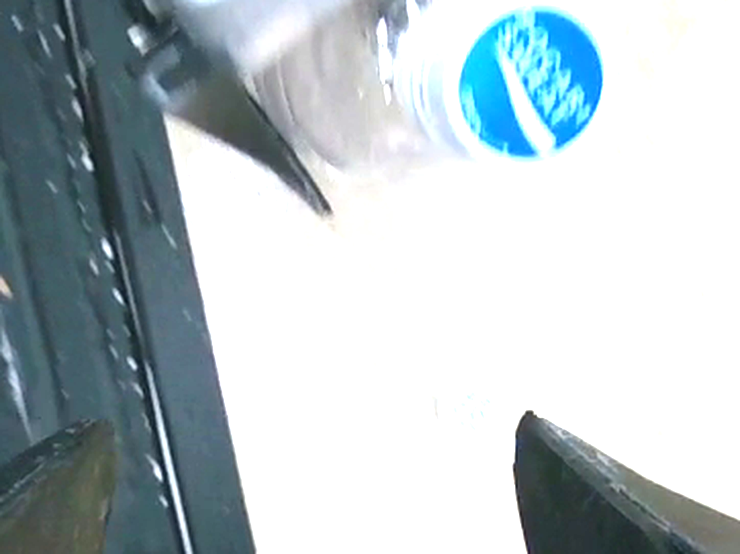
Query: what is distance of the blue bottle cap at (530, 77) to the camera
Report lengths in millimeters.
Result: The estimated depth of the blue bottle cap at (530, 77) from the camera is 133 mm.
